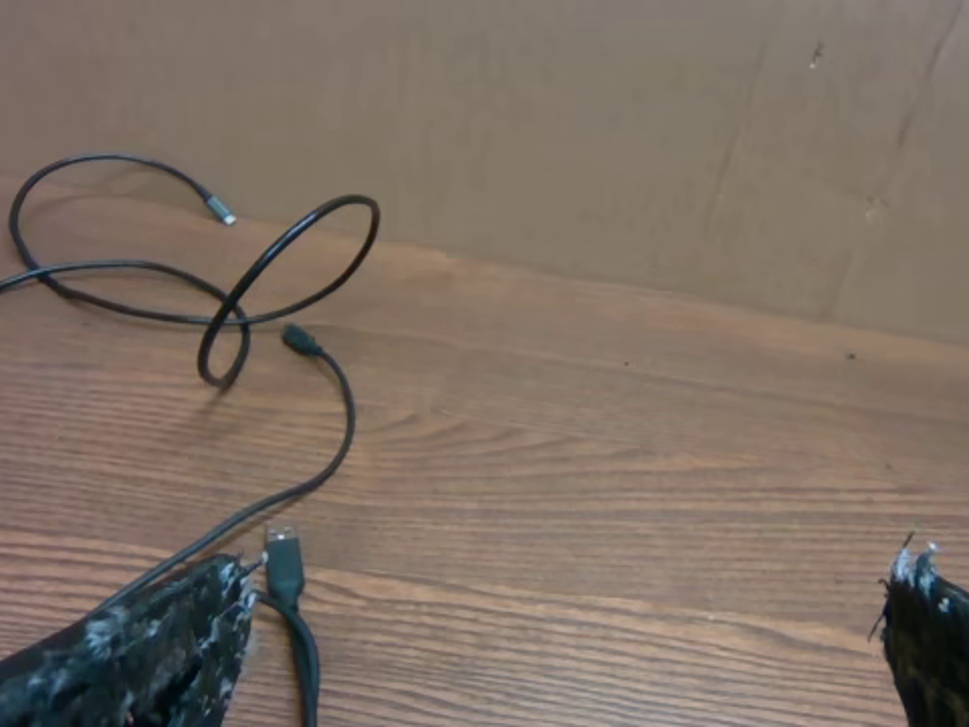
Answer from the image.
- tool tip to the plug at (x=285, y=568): 9 in
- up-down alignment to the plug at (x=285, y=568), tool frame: 5 in down
